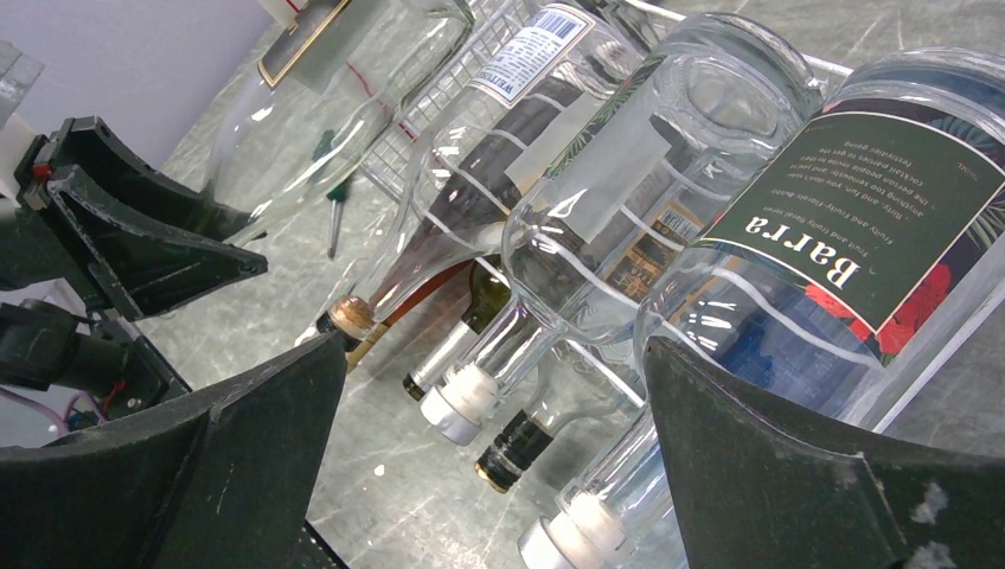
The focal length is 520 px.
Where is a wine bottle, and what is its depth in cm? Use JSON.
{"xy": [717, 100], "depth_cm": 23.6}
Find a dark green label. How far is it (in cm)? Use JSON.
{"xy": [870, 195], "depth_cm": 16.6}
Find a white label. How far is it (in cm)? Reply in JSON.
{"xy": [559, 24], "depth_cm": 28.1}
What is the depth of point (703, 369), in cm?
11.0
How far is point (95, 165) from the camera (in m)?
0.32
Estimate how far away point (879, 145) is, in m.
0.17
